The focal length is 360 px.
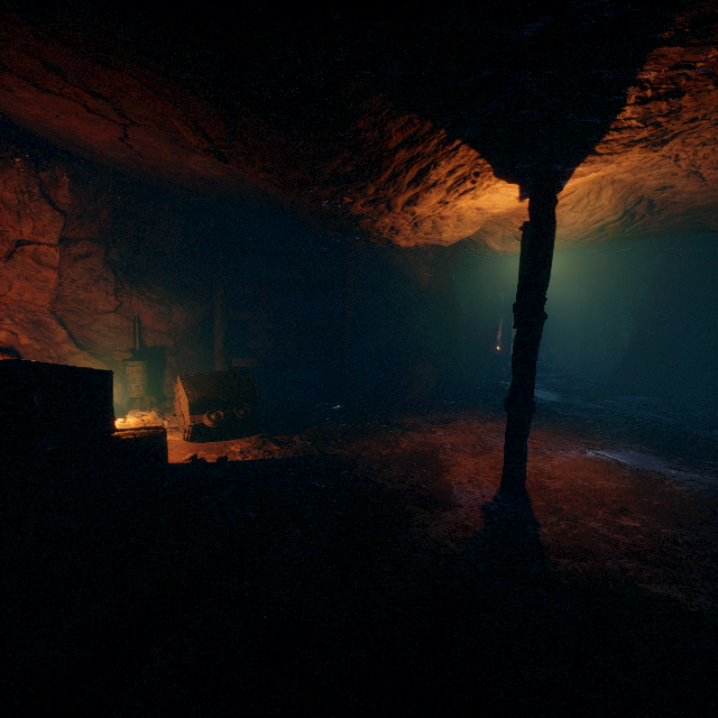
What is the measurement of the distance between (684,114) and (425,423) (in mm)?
6826

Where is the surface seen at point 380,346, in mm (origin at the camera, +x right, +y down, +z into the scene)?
(722, -426, 11852)

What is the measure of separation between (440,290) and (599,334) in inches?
506

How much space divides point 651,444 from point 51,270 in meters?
13.2

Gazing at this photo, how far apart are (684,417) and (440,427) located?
7935 mm

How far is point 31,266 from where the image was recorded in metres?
7.01

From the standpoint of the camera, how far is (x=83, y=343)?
8805 millimetres

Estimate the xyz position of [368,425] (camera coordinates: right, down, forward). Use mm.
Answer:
(229, 1604, 8625)

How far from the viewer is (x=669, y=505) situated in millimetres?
5387

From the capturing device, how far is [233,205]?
842 centimetres

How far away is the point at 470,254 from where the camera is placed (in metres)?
11.7

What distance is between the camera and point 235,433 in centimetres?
754

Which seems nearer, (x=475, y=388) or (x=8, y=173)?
(x=8, y=173)

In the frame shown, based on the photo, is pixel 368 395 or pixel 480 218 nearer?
pixel 480 218

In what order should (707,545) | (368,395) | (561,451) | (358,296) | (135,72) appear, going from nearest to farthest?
(135,72) < (707,545) < (561,451) < (368,395) < (358,296)

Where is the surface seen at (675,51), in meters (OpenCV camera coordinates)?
(2.46, -2.39, 2.78)

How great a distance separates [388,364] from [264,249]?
5.23m

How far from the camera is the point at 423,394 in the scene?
10.8m

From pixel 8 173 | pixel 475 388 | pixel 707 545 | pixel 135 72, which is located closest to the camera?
pixel 135 72

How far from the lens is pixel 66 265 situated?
7797mm

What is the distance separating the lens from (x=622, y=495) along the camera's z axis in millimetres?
5664

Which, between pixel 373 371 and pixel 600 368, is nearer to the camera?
pixel 373 371

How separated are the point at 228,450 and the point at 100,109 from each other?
539 centimetres
